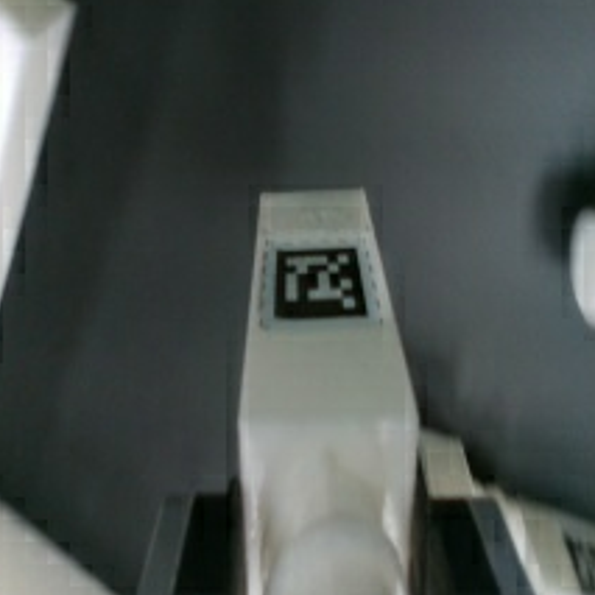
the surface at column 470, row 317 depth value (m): 0.186
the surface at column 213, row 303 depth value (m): 0.187
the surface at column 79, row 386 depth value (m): 0.200
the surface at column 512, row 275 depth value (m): 0.181
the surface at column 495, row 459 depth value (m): 0.208
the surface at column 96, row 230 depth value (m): 0.178
